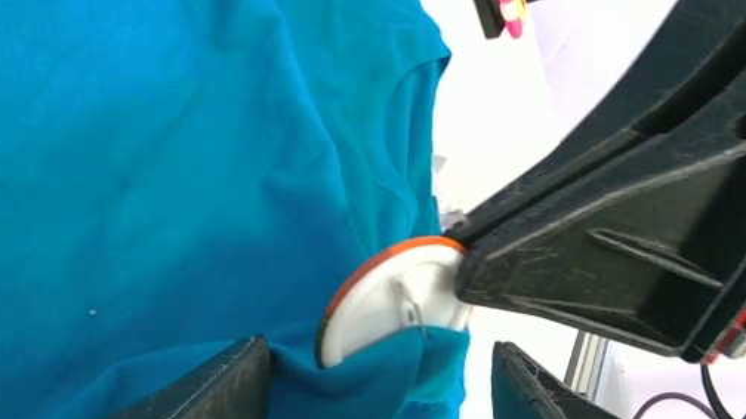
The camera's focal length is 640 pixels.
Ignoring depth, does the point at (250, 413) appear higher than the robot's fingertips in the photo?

no

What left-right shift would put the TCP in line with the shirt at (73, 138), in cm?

8.7 cm left

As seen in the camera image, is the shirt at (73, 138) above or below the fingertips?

above

